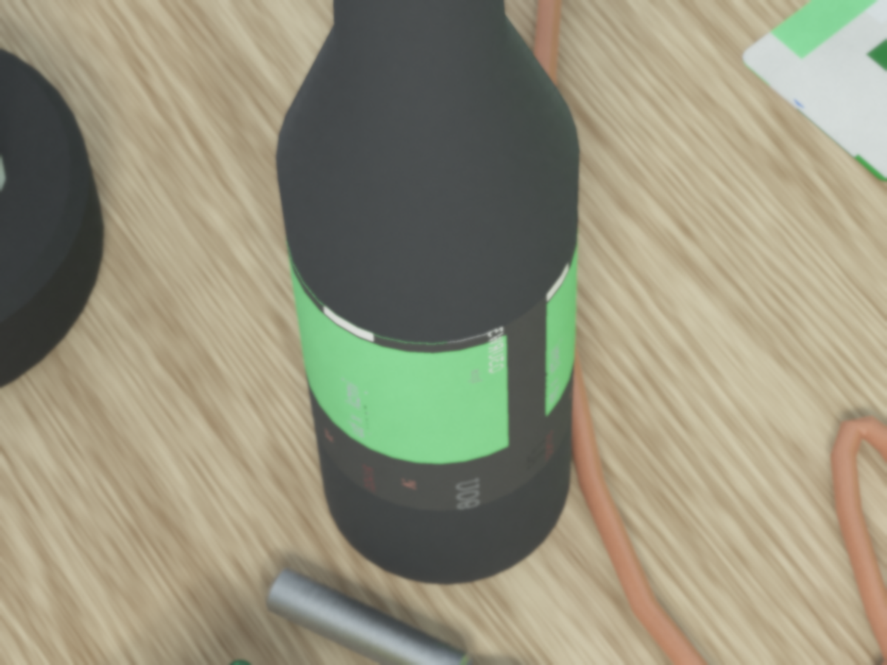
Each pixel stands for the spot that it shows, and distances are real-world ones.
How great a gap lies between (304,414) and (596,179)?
99 millimetres

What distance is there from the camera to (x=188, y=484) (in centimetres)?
64.8

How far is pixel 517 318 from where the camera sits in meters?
0.54

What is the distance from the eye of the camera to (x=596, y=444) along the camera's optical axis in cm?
64.5

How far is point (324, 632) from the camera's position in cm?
62.0

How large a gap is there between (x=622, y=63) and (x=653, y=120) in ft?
0.06

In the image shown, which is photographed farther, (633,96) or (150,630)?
(633,96)

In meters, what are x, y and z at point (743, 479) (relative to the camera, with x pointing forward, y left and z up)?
(0.644, -0.072, -0.035)

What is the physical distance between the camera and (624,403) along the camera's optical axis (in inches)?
25.81

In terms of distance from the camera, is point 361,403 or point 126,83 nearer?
point 361,403

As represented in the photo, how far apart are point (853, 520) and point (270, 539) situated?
138 mm

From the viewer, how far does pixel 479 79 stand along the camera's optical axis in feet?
1.59

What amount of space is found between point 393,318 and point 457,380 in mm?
27

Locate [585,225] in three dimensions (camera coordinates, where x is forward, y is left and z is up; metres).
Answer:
(0.681, -0.036, 0.027)

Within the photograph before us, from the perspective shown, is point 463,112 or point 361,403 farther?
point 361,403

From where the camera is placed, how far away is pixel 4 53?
2.206 feet

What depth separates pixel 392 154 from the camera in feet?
1.62

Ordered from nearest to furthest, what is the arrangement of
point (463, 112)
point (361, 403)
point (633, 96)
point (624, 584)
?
1. point (463, 112)
2. point (361, 403)
3. point (624, 584)
4. point (633, 96)

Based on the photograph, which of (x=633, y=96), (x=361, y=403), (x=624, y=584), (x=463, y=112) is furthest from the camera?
(x=633, y=96)

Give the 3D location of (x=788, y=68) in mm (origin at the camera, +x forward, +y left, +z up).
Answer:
(703, -90, 69)

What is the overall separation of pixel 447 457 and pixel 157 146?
161 millimetres

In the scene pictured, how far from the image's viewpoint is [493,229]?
508 mm
